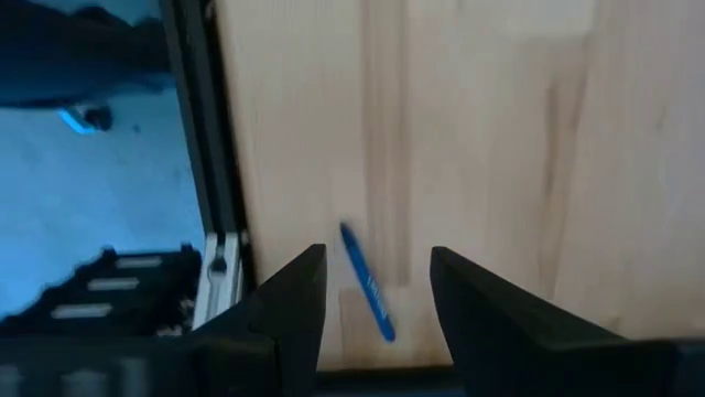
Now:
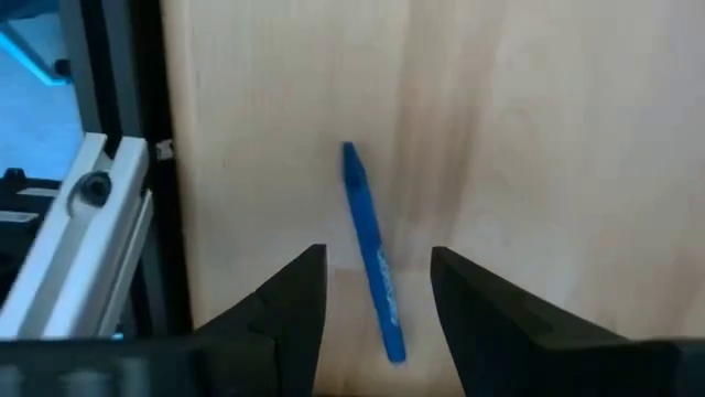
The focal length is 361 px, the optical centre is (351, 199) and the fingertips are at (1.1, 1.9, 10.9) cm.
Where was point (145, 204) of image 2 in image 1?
[240, 272]
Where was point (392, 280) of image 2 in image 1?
[380, 293]
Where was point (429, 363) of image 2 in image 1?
[410, 340]
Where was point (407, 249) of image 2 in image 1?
[385, 275]
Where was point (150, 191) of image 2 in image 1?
[241, 264]
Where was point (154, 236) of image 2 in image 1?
[244, 288]
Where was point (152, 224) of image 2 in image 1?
[243, 282]
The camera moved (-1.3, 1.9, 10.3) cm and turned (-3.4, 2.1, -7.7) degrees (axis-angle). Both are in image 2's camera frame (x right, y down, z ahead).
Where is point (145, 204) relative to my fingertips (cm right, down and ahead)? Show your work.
Match in image 1: (240, 272)
Lens distortion: small
Without the rotation = (240, 272) rotated by (3.4, -2.1, 7.7) degrees = (219, 234)
Shift in x = 219 − 145 = 74 px
Pixels from centre = 219 − 351 = -132 px
Depth = (focal length × move right − pixels from centre × move ahead) / shift = (361 × (-1.3) − (-132) × 10.3) / 74 = (-469.3 − (-1359.6)) / 74 = 890.3 / 74 = 12.0 cm
Right of the camera = (x − centre x) × depth / focal length = (145 − 351) × 12.0 / 361 = -6.8 cm
Down from the camera = (y − centre y) × depth / focal length = (204 − 199) × 12.0 / 361 = 0.2 cm
Offset = (right, down, depth) − fingertips = (-6.8, 0.2, 12.0) − (1.1, 1.9, 10.9) = (-7.9, -1.7, 1.1) cm
Between the fingers? no
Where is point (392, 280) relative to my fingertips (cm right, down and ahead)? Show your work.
Match in image 1: (380, 293)
Lens distortion: small
Without the rotation = (380, 293) rotated by (3.4, -2.1, 7.7) degrees = (355, 272)
Shift in x = 355 − 392 = -37 px
Pixels from centre = 355 − 351 = 4 px
Depth = (focal length × move right − pixels from centre × move ahead) / shift = (361 × (-1.3) − 4 × 10.3) / (-37) = (-469.3 − 41.2) / (-37) = -510.5 / (-37) = 13.8 cm
Right of the camera = (x − centre x) × depth / focal length = (392 − 351) × 13.8 / 361 = 1.6 cm
Down from the camera = (y − centre y) × depth / focal length = (280 − 199) × 13.8 / 361 = 3.1 cm
Offset = (right, down, depth) − fingertips = (1.6, 3.1, 13.8) − (1.1, 1.9, 10.9) = (0.5, 1.2, 2.9) cm
Between the fingers? no
